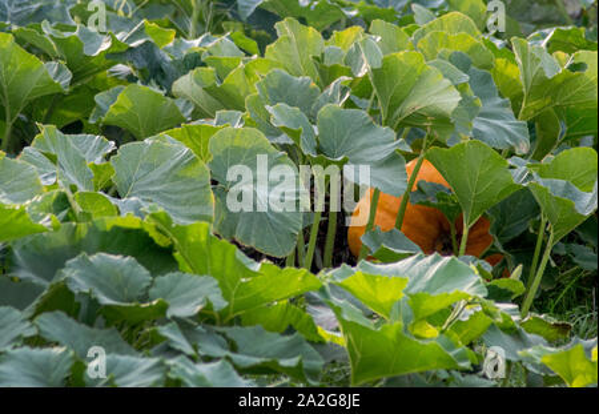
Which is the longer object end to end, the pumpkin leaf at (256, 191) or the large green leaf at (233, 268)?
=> The large green leaf.
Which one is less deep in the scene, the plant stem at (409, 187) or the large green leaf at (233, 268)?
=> The large green leaf.
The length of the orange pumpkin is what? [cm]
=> ~38 cm.
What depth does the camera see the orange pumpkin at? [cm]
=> ~396 cm.
